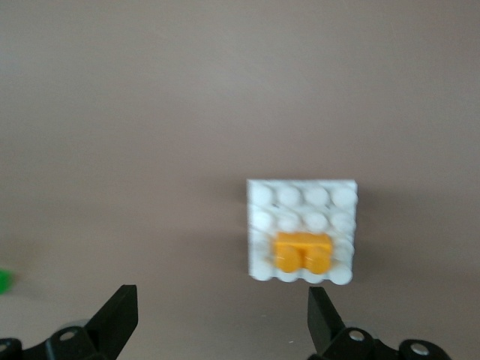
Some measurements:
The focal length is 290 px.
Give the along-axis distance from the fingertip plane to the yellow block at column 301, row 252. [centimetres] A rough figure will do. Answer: Approx. 16 centimetres.
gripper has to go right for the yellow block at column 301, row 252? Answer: Yes.
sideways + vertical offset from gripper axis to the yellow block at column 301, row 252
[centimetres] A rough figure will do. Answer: 8 centimetres right, then 3 centimetres down.
